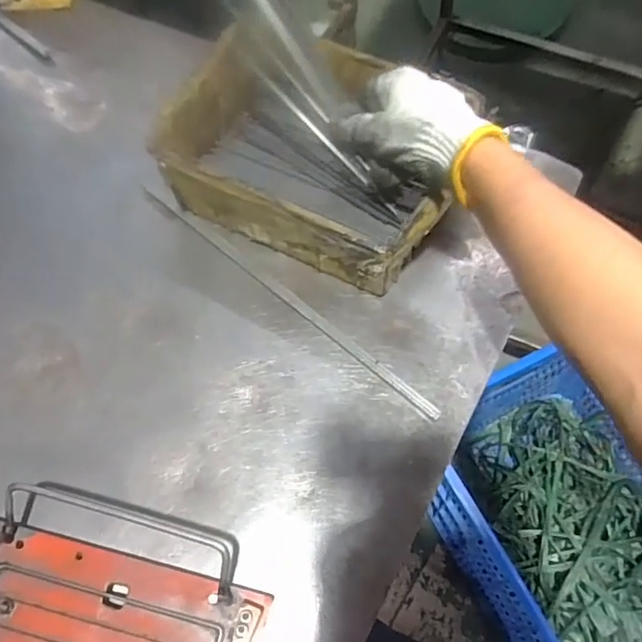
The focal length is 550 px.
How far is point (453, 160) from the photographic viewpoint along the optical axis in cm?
40.0

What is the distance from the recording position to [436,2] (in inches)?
59.28

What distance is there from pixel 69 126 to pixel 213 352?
0.309 metres

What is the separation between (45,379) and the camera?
487 millimetres

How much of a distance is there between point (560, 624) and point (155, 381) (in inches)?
34.86

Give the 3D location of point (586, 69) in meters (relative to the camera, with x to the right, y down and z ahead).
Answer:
(0.683, -0.604, 1.584)

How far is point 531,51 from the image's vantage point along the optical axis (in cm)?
158.2

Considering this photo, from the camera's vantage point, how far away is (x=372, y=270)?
47.6 centimetres

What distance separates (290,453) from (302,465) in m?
0.015

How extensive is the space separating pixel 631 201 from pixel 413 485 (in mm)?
1257

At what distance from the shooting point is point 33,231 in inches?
22.21

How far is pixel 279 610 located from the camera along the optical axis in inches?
15.33

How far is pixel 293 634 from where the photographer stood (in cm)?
38.2

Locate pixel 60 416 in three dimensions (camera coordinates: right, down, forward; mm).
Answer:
(-221, 88, 467)

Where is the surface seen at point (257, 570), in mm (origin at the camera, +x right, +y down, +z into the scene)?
(-50, 200, 404)

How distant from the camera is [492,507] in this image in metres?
1.037

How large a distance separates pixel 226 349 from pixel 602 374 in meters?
0.301

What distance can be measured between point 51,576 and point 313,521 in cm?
20.6
